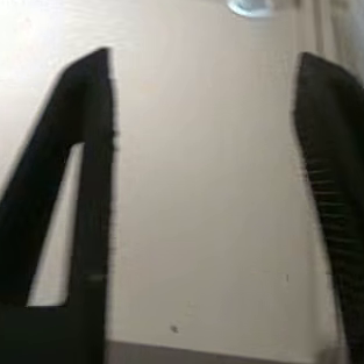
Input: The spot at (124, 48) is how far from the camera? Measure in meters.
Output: That's 0.834 m.
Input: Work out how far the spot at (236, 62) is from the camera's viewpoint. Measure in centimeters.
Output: About 82.6 cm from the camera.
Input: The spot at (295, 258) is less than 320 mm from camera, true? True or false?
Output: false
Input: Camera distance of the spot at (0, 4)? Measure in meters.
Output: It's 0.885 m away.
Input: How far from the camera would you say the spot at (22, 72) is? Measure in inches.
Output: The depth is 31.3 in.
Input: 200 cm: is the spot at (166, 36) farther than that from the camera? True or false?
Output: false
